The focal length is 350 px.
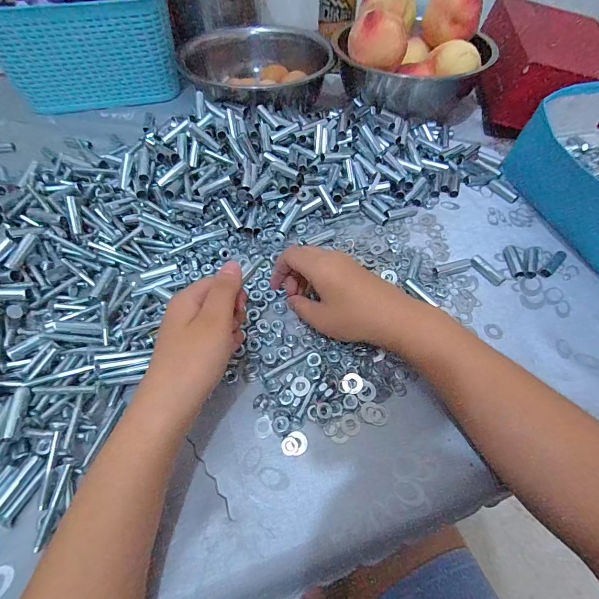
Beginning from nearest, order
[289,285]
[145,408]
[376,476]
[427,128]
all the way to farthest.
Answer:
[145,408]
[376,476]
[289,285]
[427,128]

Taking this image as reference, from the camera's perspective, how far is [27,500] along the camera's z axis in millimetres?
247

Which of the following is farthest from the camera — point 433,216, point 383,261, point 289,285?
point 433,216

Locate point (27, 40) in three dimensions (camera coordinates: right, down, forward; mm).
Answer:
(-379, -361, 491)

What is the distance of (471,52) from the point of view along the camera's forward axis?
49.5 cm

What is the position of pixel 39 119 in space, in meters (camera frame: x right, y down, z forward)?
(-0.407, -0.282, 0.550)

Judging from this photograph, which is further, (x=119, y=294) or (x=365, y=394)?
(x=119, y=294)

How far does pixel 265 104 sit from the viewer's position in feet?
1.566

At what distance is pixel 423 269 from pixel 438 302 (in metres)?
0.042

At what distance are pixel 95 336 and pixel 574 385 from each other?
424mm

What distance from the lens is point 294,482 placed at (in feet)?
0.842

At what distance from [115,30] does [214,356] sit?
54.2cm

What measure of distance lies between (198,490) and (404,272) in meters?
0.270

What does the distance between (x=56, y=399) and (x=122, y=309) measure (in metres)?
0.094

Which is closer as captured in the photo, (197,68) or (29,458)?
(29,458)

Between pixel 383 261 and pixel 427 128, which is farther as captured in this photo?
pixel 427 128

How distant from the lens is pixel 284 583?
232mm

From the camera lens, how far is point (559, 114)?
0.477m

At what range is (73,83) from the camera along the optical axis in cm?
54.1

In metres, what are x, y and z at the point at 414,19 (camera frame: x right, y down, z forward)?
(0.173, -0.421, 0.529)

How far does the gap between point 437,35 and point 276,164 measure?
0.336m

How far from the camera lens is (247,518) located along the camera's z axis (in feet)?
0.801

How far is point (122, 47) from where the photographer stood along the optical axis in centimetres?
51.8
